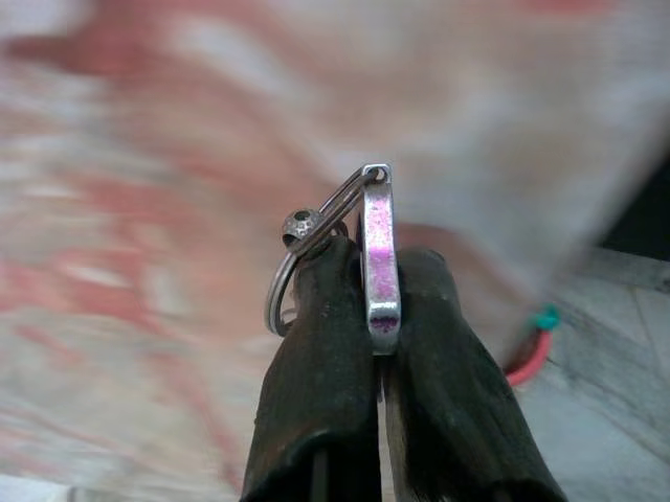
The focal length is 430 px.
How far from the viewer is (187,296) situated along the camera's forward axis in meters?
0.185

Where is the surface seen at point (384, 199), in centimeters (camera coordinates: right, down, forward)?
(0.9, -0.9, 7.8)

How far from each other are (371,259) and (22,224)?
0.162 metres

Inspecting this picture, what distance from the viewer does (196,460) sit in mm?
360

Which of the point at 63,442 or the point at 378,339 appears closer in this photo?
the point at 378,339

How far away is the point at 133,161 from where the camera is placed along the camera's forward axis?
0.445 ft

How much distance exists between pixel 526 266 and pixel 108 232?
15.5cm

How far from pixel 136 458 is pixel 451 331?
16.65 inches

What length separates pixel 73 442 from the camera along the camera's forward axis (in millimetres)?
380

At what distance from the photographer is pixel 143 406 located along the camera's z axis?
0.284 meters

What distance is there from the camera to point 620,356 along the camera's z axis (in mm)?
963

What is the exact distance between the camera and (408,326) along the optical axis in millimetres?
67

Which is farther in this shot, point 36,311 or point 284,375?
point 36,311

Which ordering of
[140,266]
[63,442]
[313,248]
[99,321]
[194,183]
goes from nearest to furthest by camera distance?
[313,248], [194,183], [140,266], [99,321], [63,442]

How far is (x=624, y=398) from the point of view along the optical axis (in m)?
0.902

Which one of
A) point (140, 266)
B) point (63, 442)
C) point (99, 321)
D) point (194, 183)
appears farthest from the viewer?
point (63, 442)

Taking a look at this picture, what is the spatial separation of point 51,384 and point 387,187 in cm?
30.4

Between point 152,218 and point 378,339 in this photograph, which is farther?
point 152,218

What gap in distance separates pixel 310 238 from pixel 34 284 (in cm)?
17.4

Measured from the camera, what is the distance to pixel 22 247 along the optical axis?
0.583 ft

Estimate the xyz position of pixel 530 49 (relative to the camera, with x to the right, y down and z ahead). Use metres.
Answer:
(0.045, -0.047, 0.099)

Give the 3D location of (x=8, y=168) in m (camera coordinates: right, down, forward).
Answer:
(-0.115, -0.028, 0.147)
